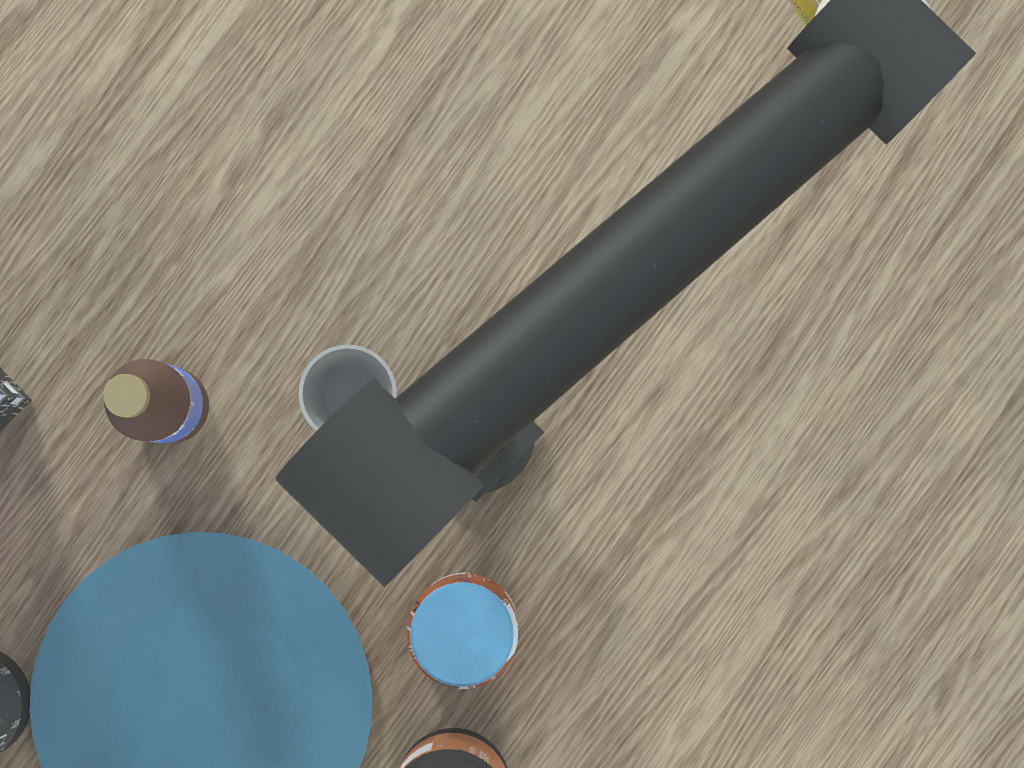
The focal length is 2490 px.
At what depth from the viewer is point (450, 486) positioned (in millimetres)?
1240

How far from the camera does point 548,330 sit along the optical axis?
1280 millimetres

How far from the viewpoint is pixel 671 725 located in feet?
6.373

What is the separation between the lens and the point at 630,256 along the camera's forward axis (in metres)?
1.302

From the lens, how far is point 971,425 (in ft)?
6.403

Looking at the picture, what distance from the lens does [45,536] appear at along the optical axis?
194.9 centimetres

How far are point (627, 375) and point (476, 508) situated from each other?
0.158 metres

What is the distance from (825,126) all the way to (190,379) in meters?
0.688

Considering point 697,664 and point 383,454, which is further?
point 697,664

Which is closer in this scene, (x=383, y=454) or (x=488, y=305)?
(x=383, y=454)

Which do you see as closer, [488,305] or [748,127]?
[748,127]

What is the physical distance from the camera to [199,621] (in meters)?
1.942

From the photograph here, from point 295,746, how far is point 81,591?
0.673ft

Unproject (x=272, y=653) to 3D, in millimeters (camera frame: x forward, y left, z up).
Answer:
(1941, 187, -210)

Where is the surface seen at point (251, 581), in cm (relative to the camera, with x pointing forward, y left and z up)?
(193.6, 20.3, -15.4)

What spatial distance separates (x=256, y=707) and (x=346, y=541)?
2.366 ft

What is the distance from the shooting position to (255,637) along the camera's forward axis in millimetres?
1941
